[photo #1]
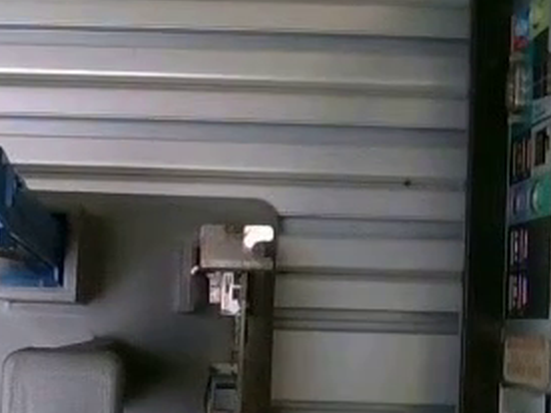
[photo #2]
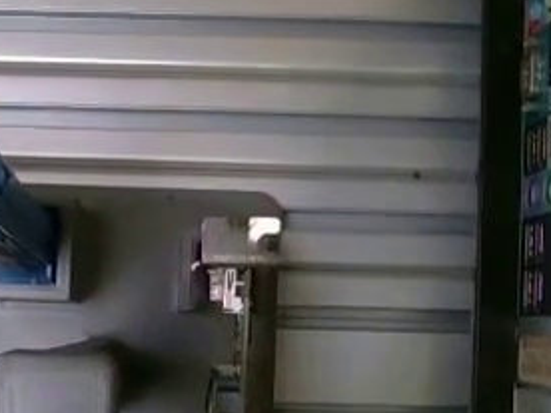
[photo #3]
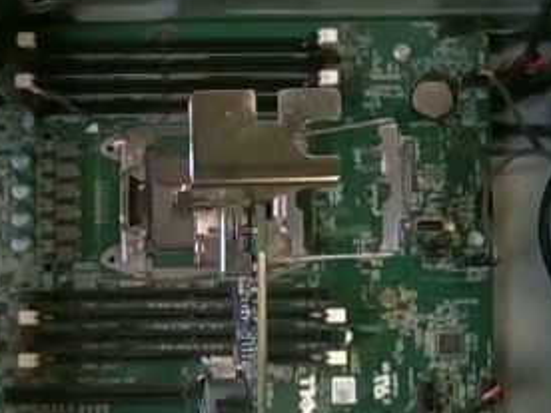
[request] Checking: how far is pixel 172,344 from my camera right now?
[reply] 38.3 centimeters
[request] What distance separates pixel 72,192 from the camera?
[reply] 38.4 centimeters
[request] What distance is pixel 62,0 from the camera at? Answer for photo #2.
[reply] 33.1 centimeters
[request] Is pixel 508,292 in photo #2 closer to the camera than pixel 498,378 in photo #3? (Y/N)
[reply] Y
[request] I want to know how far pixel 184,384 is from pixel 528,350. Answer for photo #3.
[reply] 17.4 centimeters
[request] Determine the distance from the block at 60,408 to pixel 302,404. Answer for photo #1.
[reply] 17.1 centimeters
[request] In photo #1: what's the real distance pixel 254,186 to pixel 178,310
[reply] 7.3 centimeters
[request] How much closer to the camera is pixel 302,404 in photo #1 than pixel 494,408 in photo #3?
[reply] 7.3 centimeters
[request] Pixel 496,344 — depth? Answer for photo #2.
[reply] 31.3 centimeters
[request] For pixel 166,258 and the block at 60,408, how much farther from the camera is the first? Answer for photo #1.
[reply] 15.1 centimeters
